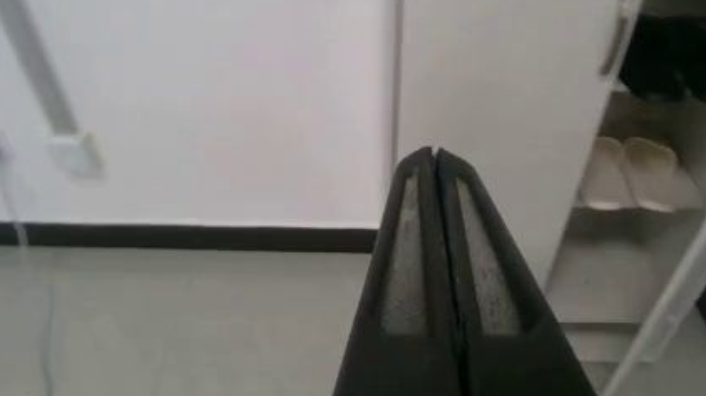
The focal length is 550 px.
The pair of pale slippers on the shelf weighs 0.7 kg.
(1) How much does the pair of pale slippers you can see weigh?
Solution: The pair of pale slippers weighs 0.7 kg.
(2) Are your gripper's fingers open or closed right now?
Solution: My gripper is closed, with its two fingers together.
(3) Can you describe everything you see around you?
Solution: I'm facing a white wall with a dark baseboard above a pale, smooth floor, with a white box and a cable on the left. On the right is a white cabinet with open shelves holding a pair of pale slippers, with something black on the shelf above. My dark gripper fingers reach up into the middle of the view.
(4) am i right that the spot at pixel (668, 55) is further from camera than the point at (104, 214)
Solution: no
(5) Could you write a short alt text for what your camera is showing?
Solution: A robot gripper in front of a white wall and a white cabinet with footwear on its shelves.
